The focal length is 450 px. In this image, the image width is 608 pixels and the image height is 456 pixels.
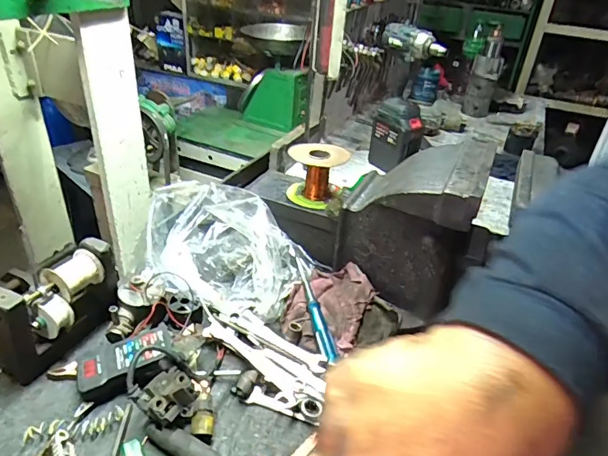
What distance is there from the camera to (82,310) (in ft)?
2.120

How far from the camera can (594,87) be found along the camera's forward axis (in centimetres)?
209.9

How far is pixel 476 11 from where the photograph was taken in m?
2.104

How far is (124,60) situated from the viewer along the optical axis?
2.646 feet

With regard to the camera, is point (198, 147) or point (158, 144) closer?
point (158, 144)

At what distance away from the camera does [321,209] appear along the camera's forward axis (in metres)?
0.731

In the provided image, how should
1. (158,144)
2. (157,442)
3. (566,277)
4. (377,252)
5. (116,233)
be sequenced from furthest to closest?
(158,144), (116,233), (377,252), (157,442), (566,277)

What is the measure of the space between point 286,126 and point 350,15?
466 millimetres

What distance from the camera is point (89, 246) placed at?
624mm

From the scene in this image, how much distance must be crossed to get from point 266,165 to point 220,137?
0.373 m

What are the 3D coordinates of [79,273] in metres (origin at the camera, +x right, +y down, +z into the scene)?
(-0.307, 0.062, 0.619)

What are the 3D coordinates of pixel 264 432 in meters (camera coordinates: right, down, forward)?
(-0.049, 0.256, 0.567)

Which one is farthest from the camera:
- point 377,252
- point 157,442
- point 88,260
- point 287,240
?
point 287,240

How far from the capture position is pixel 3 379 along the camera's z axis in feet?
1.923

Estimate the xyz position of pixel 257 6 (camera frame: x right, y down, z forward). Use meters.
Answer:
(-0.161, -0.763, 1.561)

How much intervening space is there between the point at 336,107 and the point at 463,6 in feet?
4.702

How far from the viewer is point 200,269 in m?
0.797

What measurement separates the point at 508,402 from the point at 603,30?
2.341m

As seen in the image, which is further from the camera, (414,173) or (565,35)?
(565,35)

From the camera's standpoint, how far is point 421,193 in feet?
1.934

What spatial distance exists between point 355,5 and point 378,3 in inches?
7.34

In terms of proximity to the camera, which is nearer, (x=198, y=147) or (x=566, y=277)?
(x=566, y=277)

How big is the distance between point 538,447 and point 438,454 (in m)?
0.037
